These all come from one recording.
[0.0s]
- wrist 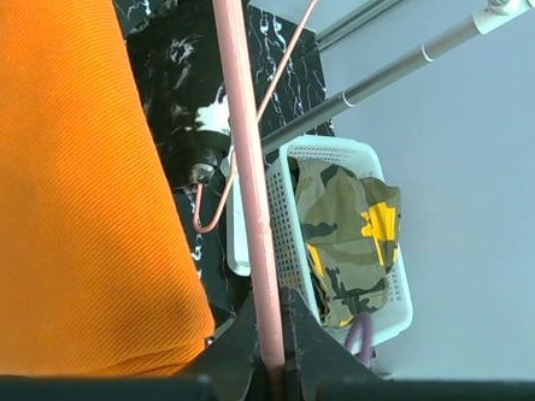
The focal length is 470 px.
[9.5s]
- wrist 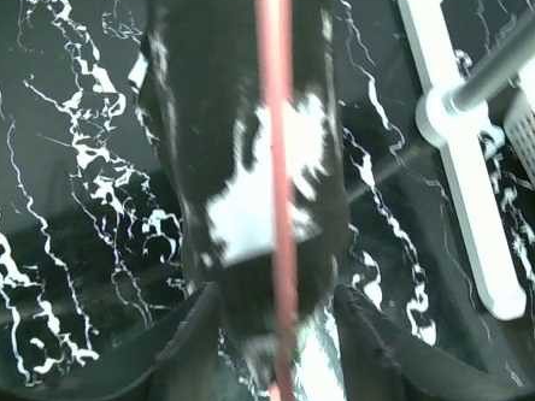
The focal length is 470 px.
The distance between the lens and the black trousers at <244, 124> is 16.8 cm.
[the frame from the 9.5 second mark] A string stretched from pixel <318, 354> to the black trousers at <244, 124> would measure 28.2 cm.
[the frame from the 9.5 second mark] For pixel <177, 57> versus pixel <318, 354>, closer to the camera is pixel <177, 57>.
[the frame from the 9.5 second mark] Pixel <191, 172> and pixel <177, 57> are 4.4 cm apart.
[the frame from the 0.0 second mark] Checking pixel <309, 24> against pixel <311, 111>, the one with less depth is pixel <311, 111>.
